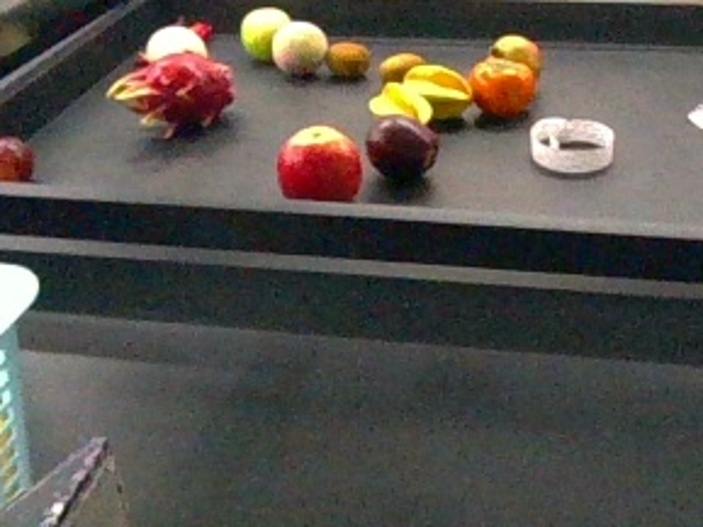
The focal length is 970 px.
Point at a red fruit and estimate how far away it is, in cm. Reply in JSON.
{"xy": [178, 91], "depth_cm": 124.3}
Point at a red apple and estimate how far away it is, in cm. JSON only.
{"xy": [317, 161], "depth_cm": 106.2}
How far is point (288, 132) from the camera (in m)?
1.265
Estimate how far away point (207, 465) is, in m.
0.727
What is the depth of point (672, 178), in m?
1.115
